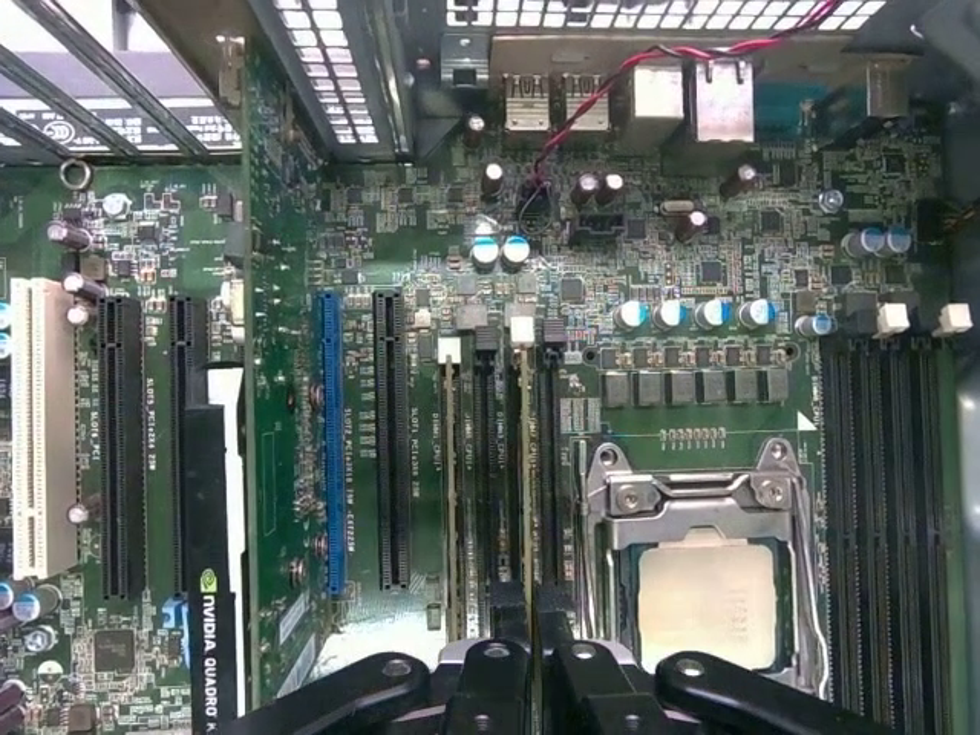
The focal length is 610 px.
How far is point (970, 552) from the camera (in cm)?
19.7
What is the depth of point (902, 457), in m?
0.195
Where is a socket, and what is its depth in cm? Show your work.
Pixel: (705, 590)
Endpoints: (594, 570), (816, 562)
Size in the image = √((816 - 594)² + (570 - 562)²) = 222 px
Physical size ≈ 7.4 cm
Distance from the camera = focal length · physical size / size in the image = 610 · 7.4 / 222 = 20.3 cm
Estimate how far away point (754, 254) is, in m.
0.198
